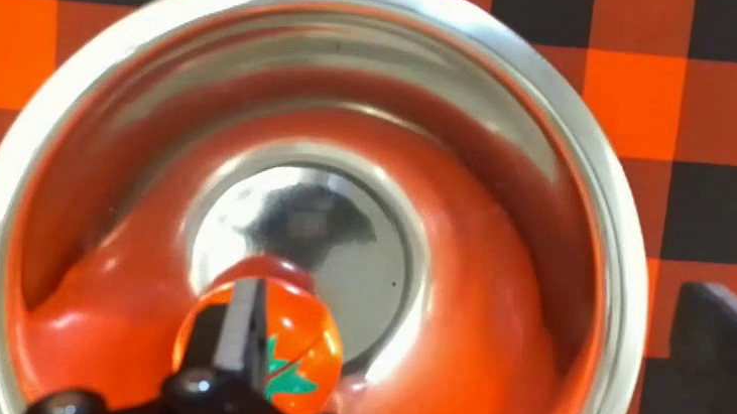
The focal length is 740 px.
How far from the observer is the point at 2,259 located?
7.74 inches

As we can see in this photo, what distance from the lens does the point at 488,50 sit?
20.8 centimetres

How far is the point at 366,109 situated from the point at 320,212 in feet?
0.145

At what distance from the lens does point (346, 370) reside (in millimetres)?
281

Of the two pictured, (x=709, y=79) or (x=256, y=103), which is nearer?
(x=256, y=103)

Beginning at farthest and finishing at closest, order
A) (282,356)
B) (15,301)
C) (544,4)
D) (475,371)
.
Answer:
1. (544,4)
2. (475,371)
3. (282,356)
4. (15,301)

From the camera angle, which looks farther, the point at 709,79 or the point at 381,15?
the point at 709,79

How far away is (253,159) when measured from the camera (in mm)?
267

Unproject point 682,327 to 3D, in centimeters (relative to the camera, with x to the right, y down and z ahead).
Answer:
(6.6, 2.6, 15.9)

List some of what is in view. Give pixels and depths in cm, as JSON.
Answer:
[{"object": "metal bowl", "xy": [328, 223], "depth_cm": 27.7}]

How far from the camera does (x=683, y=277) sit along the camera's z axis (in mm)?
307

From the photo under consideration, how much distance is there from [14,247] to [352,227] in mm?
121

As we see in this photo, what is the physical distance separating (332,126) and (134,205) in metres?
0.074

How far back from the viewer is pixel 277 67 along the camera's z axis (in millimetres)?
231

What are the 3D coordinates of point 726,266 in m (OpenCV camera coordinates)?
(0.145, 0.024, 0.310)

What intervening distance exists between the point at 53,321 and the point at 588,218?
16.7 centimetres

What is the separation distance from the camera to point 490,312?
10.64 inches

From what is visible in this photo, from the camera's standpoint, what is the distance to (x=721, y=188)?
307 mm
